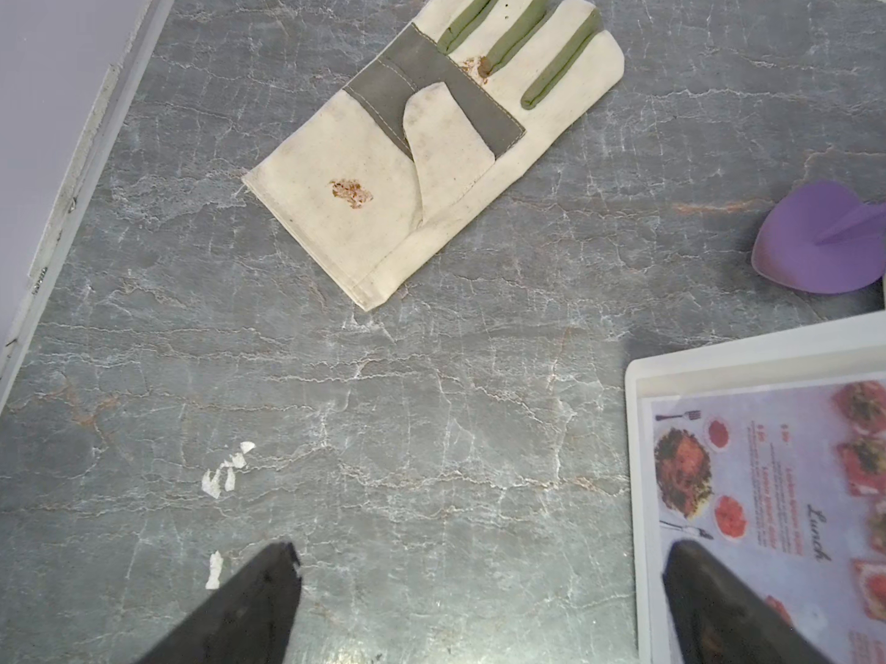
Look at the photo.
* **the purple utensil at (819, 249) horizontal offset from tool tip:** right: 225 mm
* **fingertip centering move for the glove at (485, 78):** right: 10 mm / up: 108 mm
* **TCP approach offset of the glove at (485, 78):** 279 mm
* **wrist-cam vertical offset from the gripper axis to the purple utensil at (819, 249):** up: 13 mm
